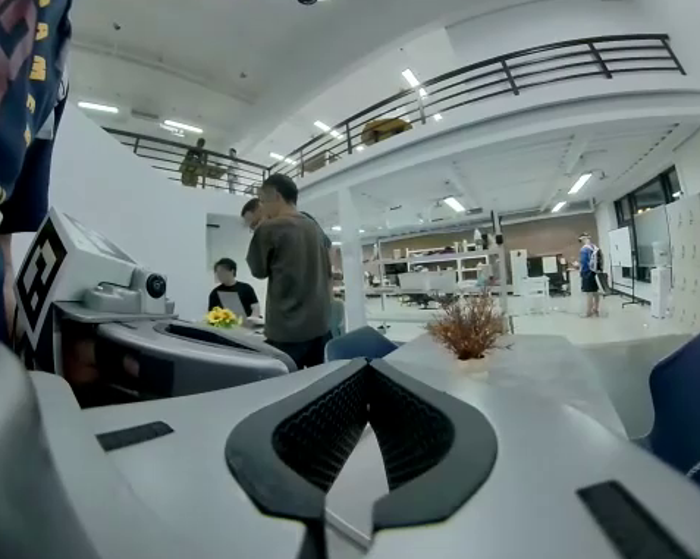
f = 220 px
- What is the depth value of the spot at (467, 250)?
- Looks like 8.3 ft.
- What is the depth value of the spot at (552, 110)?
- Looks like 4.5 ft.
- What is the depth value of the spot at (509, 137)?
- Looks like 5.7 ft.
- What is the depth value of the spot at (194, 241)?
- Looks like 8.0 ft.
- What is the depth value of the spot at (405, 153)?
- Looks like 8.4 ft.
